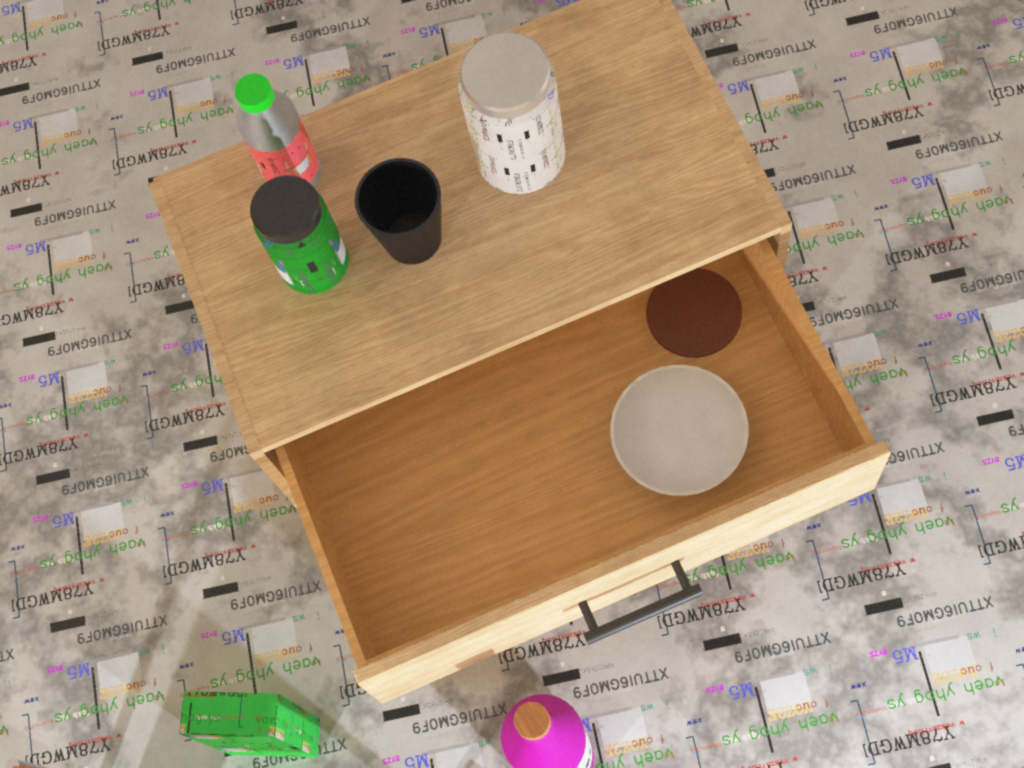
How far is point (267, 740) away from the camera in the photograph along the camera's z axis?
1451 millimetres

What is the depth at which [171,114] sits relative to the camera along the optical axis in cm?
186.5

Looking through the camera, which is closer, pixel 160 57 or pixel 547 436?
pixel 547 436

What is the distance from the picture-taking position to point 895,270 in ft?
5.60

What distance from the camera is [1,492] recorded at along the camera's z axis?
5.648ft

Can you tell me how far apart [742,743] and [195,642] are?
58.5 cm

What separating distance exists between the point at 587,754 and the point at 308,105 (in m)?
0.85

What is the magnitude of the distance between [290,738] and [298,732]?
0.03 meters

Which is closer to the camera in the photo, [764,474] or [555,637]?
[764,474]

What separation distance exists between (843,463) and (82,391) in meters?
0.91

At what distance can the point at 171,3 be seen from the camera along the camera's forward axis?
1.92 m

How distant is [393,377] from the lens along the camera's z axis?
1305 mm

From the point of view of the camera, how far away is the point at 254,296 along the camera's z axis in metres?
1.34

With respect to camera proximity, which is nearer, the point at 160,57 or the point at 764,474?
the point at 764,474

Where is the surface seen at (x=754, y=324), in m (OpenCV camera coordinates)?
(0.224, -0.055, 1.420)

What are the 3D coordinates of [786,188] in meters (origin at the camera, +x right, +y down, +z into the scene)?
(0.313, -0.223, 1.753)

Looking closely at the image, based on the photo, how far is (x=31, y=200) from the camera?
184.4 centimetres
